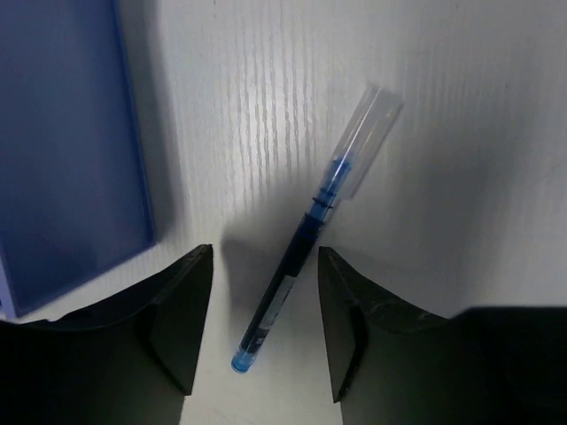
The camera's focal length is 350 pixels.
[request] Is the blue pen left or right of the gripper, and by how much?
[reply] right: 0.016 metres
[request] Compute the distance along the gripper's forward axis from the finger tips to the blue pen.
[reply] 0.006 metres
